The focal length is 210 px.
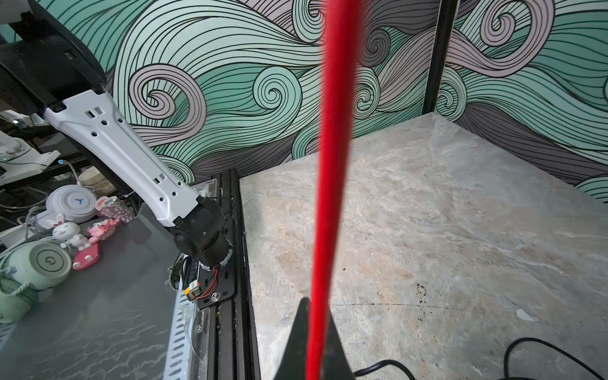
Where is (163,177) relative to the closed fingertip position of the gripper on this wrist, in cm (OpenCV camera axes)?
(-23.1, -6.5, 23.7)

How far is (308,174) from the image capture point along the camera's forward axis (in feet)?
2.07

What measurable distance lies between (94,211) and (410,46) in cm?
102.9

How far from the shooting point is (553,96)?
1.545ft

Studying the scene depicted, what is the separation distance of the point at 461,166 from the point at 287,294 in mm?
518

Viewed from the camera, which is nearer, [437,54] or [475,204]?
[475,204]

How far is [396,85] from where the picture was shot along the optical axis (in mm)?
726

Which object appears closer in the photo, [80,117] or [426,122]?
[80,117]

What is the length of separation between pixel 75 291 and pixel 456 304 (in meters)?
0.77

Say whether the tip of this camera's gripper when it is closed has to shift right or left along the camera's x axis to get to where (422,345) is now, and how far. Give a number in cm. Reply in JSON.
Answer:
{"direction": "right", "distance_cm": 16.2}

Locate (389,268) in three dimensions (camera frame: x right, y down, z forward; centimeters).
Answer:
(14.5, 14.3, 40.2)

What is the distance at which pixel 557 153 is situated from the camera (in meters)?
0.49

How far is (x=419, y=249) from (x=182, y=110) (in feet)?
2.15

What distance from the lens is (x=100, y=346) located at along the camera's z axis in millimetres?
381

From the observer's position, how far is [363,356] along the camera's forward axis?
31.6cm

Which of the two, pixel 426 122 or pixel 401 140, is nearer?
pixel 401 140

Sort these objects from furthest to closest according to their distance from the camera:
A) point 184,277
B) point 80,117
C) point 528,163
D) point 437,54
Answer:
point 437,54, point 528,163, point 184,277, point 80,117

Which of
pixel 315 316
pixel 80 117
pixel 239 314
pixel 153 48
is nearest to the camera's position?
pixel 315 316

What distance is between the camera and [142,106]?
540 millimetres

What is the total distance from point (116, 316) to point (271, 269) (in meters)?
0.31

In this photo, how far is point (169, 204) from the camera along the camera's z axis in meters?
0.33

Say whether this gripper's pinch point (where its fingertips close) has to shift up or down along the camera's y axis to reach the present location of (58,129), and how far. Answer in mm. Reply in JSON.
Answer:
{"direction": "up", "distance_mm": 115}

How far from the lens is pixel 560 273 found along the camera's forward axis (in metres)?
0.35

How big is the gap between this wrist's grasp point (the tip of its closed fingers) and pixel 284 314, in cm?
32.5

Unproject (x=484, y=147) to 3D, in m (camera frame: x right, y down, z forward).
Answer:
(0.476, -0.103, 0.594)

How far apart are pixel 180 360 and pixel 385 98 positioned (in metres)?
0.82

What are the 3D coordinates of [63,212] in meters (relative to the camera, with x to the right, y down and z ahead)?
(-0.634, 0.062, 0.542)
